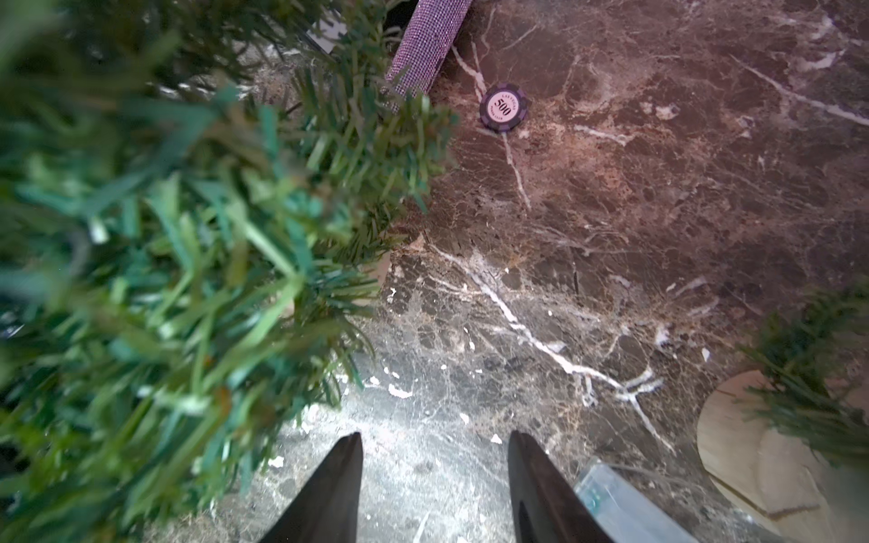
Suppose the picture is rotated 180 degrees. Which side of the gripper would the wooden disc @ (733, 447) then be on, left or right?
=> left
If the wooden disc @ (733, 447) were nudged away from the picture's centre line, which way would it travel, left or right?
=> right
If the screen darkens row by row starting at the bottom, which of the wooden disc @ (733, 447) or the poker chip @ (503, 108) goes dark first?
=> the wooden disc
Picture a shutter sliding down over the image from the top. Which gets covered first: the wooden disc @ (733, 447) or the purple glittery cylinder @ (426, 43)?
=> the purple glittery cylinder
